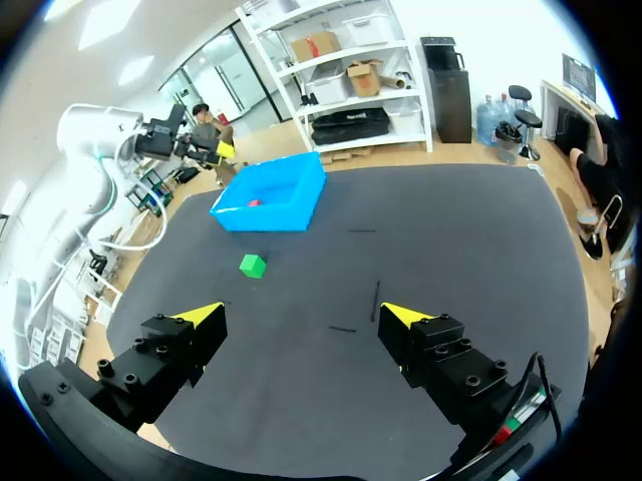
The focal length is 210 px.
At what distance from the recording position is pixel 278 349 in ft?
0.861

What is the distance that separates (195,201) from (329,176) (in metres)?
0.536

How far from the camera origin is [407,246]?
29.3 centimetres

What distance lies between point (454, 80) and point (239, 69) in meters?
3.463

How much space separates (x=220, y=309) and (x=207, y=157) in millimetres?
321

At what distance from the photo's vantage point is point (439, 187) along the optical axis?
335 millimetres

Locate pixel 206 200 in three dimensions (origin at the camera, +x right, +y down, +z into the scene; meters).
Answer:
(-0.362, -0.114, 0.677)

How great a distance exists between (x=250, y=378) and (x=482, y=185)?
0.507 m

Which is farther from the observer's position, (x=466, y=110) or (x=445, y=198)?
(x=466, y=110)

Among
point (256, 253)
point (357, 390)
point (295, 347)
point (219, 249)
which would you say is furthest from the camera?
point (219, 249)

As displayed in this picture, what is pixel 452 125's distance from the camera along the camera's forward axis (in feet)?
4.445

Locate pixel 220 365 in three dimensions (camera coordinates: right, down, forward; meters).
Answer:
(-0.142, 0.211, 0.269)

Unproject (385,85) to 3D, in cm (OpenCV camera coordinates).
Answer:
(62.7, -122.1, 135.7)

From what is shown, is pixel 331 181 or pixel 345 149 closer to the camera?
pixel 331 181

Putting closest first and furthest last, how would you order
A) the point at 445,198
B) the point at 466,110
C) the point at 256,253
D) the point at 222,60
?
1. the point at 445,198
2. the point at 256,253
3. the point at 466,110
4. the point at 222,60

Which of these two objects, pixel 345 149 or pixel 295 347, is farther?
pixel 345 149

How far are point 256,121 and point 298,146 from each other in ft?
6.308

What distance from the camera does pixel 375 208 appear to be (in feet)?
1.198

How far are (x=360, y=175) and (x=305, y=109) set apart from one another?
4.898 feet

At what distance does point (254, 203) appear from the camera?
0.463m

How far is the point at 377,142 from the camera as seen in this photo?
1665 mm

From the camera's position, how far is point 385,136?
5.335 ft

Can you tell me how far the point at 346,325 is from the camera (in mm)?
254
